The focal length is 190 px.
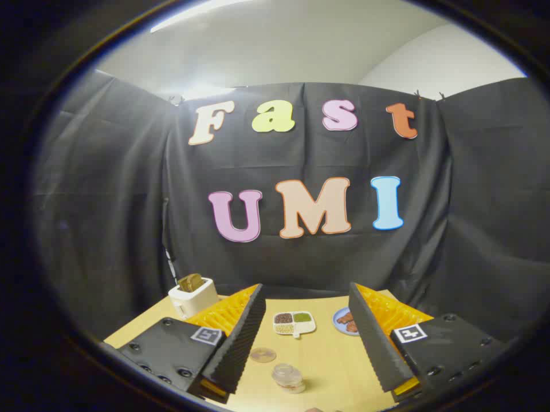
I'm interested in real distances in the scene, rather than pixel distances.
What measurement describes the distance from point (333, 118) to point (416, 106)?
1.955ft

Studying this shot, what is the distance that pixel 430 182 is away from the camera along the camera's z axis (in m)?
0.725

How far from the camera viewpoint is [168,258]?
1061 millimetres

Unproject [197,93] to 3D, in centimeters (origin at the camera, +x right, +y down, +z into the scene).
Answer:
(-64.6, -97.2, 109.3)

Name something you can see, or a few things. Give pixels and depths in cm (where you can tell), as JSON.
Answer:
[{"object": "toaster", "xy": [193, 296], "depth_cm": 57.9}, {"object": "clear cup", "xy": [288, 377]}, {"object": "blue plate", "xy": [343, 321], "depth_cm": 53.6}, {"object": "desk", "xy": [330, 360]}, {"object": "round coaster", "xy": [262, 354]}, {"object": "divided snack dish", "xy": [294, 323], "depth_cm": 57.2}]

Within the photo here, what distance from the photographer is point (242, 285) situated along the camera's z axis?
0.986 metres

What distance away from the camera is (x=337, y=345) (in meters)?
0.418

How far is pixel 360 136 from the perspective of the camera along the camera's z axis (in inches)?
33.45

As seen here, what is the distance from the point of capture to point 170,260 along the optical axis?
3.496ft

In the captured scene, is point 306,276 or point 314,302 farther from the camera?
point 306,276

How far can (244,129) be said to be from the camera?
38.49 inches

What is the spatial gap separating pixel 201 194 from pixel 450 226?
4.608ft

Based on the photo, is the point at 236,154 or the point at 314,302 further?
the point at 236,154

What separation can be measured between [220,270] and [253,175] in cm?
64.0

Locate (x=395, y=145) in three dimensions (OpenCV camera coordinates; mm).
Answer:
(627, -393, 809)

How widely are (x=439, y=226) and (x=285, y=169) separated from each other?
898 millimetres

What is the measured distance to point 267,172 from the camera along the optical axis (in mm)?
936
